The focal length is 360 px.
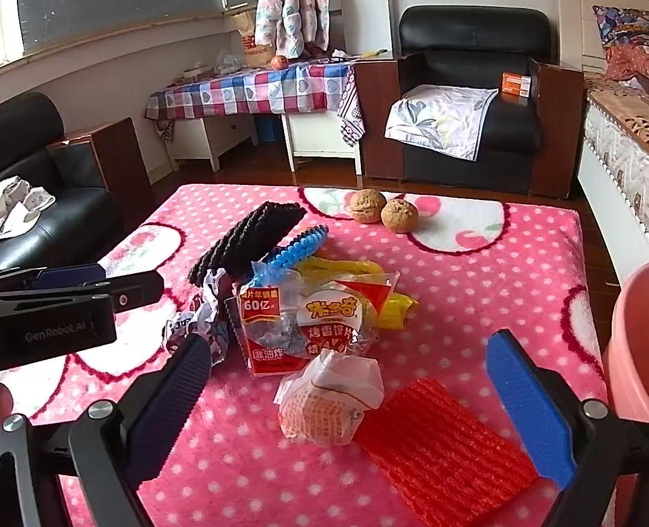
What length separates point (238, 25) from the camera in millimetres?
1582

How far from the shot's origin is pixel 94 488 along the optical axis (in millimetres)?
45

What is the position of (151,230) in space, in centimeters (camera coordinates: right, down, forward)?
(-22.4, -3.9, 42.3)

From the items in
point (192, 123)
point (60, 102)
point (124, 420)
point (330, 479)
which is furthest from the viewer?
point (192, 123)

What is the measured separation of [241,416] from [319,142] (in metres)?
1.560

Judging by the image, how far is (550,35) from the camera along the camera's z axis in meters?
1.229

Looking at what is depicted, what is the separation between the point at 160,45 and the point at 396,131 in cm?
155.5

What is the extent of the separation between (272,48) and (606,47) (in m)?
1.694

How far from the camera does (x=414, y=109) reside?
49.50 inches

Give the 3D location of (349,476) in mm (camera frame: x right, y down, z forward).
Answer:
(12, 118, 173)

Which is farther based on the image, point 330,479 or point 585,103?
point 585,103

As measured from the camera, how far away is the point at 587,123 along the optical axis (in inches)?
38.47

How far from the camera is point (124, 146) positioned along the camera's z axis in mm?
1028

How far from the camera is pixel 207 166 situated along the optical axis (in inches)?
81.03

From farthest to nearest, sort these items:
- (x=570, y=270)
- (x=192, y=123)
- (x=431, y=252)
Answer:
(x=192, y=123) → (x=431, y=252) → (x=570, y=270)

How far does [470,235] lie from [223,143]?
1.936 m

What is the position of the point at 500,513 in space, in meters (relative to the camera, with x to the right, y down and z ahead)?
(0.086, 0.132, 0.135)

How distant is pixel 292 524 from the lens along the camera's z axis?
0.500ft

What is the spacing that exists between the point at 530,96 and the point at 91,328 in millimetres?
1621

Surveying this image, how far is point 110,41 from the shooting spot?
1.389 m

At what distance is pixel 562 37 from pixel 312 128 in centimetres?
136.7

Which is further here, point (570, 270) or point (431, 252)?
point (431, 252)

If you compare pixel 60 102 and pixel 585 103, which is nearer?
pixel 585 103
